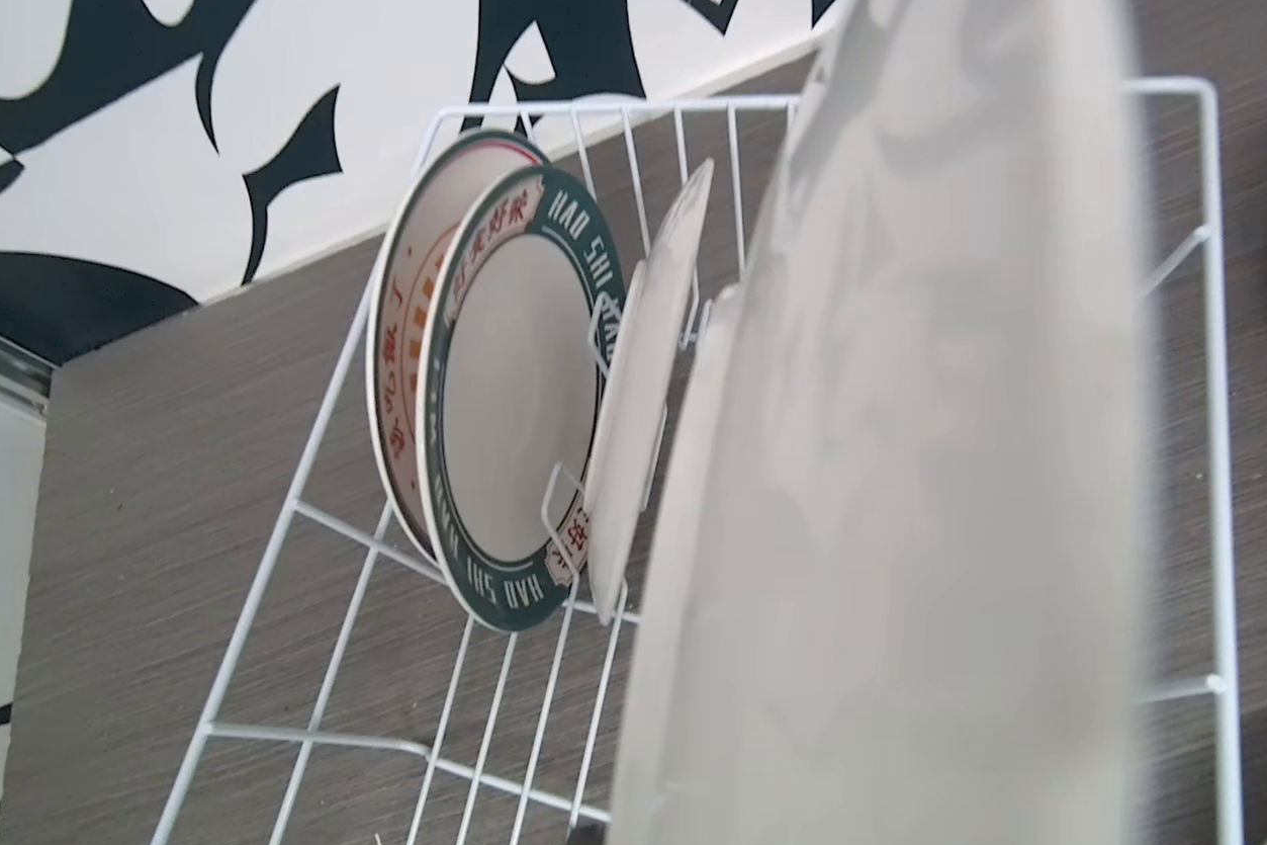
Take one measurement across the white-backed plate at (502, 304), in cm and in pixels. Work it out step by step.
Real span ≈ 17.4 cm
Edge pixels: (480, 619), (545, 166)
Span in pixels = √((545 - 480)² + (619 - 166)²) = 458 px
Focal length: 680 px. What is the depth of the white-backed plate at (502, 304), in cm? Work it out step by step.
Depth = focal length · real span / span in pixels = 680 · 17.4 / 458 = 25.8 cm
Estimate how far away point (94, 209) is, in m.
0.469
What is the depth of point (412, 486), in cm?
23.0
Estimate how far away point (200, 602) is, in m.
0.419
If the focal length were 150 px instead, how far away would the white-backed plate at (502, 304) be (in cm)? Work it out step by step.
Depth = focal length · real span / span in pixels = 150 · 17.4 / 458 = 5.7 cm
